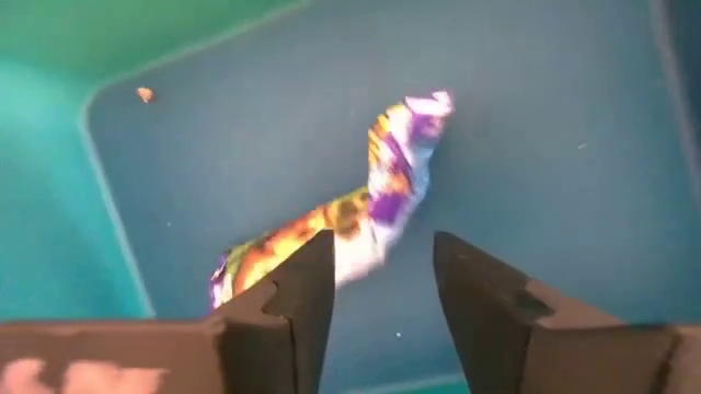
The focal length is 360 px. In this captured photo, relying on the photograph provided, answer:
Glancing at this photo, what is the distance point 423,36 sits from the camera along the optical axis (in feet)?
0.446

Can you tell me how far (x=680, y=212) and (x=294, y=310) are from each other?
147 mm

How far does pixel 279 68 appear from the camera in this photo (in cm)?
14.6

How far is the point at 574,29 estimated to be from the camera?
12.8 centimetres

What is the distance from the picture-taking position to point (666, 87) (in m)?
0.124

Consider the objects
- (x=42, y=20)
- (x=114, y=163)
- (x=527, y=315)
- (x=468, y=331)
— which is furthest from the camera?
(x=114, y=163)

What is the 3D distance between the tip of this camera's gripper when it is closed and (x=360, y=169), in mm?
48

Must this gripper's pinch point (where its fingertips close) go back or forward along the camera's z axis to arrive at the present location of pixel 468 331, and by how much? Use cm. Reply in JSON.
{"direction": "back", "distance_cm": 2.7}

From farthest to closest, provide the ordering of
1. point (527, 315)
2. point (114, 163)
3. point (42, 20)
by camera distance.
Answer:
point (114, 163), point (42, 20), point (527, 315)

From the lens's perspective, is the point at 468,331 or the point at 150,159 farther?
the point at 150,159

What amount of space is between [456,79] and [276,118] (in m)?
0.074

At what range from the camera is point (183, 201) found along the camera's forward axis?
161mm

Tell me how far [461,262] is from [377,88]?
0.083 meters

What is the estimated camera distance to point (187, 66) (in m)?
0.153

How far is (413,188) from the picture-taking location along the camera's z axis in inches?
4.61

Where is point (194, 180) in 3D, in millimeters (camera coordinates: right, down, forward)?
(-70, -7, 158)

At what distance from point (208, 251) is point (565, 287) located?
0.152 m

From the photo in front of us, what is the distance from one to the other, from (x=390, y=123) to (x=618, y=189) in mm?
92

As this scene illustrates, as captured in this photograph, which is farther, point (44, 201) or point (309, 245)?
point (44, 201)

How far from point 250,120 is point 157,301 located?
0.322ft

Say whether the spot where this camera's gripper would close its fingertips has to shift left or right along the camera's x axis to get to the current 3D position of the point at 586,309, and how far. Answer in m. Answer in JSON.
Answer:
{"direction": "right", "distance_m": 0.033}

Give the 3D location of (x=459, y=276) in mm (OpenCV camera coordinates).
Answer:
(27, 19, 86)

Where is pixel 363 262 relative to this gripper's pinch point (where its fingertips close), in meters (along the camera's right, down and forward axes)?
(-0.006, 0.004, 0.013)

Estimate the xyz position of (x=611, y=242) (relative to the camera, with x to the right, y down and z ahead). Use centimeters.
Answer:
(10.0, 1.8, 13.3)

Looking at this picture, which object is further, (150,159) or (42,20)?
(150,159)

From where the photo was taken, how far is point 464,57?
13.4cm

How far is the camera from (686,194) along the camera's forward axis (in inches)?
5.01
